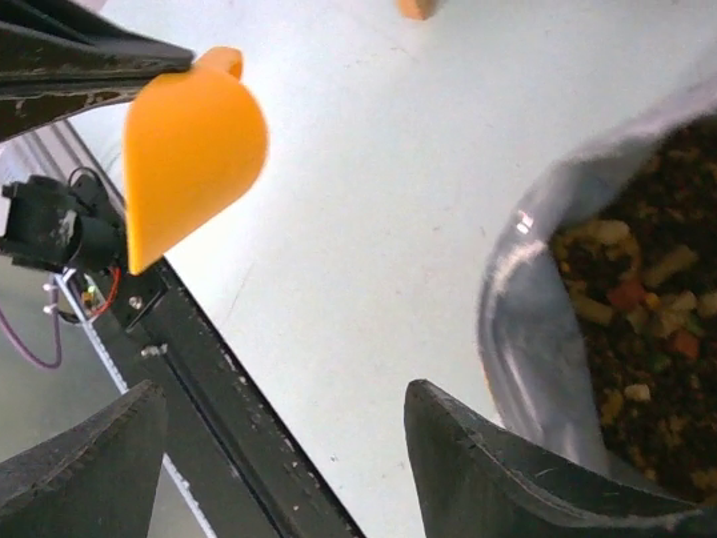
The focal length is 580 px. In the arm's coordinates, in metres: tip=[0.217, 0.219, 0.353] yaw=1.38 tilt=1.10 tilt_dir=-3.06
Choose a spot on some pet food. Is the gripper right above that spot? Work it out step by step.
Pet food: pixel (708, 321)
Spot straight below the gripper: (497, 398)
Offset right in the image: about 0.123 m
Offset up in the image: about 0.036 m
Image right, in the arm's axes = (cos(yaw), sin(yaw)) = (cos(1.38), sin(1.38)) = (0.190, 0.982)
Image up, in the arm's axes = (-sin(yaw), cos(yaw)) = (-0.982, 0.190)
Move = offset right * image right + offset up * image up = 0.123 * (0.190, 0.982) + 0.036 * (-0.982, 0.190) = (-0.012, 0.128) m
Target = tip + move = (0.217, 0.219) + (-0.012, 0.128) = (0.205, 0.347) m
Length of the move = sqrt((-0.012)^2 + 0.128^2) = 0.129 m
Lined up (within 0.02 m)? 0.129 >= 0.02, so no
